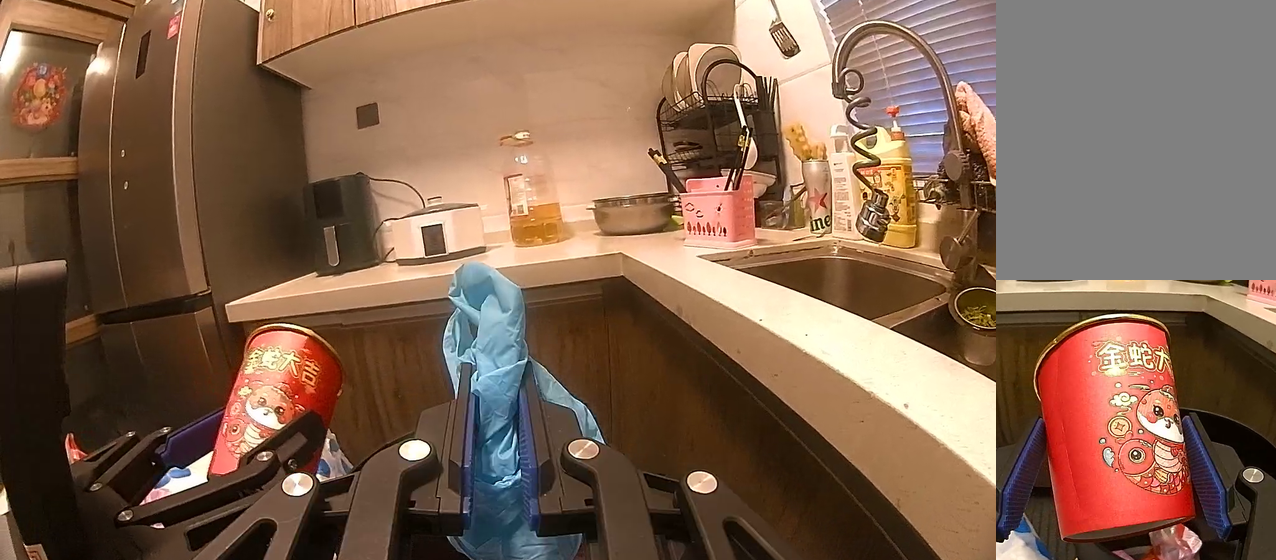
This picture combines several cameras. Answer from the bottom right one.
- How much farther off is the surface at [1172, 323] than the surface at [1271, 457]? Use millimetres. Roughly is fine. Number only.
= 457
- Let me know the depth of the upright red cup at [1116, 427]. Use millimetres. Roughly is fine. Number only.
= 97
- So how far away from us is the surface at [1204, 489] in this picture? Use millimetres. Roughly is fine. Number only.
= 94
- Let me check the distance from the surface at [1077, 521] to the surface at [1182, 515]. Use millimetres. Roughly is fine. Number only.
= 36
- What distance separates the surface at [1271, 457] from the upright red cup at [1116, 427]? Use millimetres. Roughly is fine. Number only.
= 252
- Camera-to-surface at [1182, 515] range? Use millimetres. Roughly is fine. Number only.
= 98
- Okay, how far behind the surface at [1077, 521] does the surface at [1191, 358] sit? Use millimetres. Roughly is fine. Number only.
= 722
